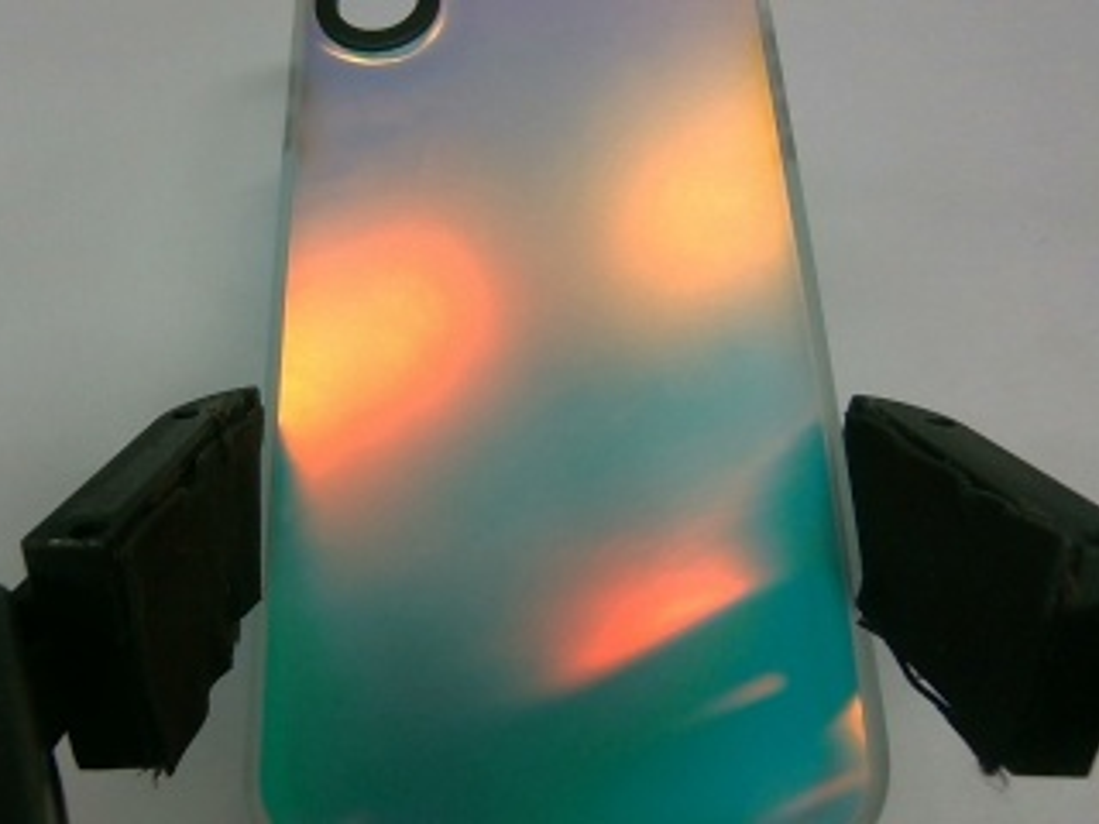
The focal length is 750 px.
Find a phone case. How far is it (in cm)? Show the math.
Position in the image: (564, 654)
Edge pixels: (279, 412), (832, 412)
Apparent span = 832 - 279 = 553 px
Physical span ~ 6.3 cm
Depth = focal length * physical span / apparent span = 750 * 6.3 / 553 = 8.5 cm
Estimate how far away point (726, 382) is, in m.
0.09
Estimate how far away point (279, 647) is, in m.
0.08
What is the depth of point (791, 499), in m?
0.08
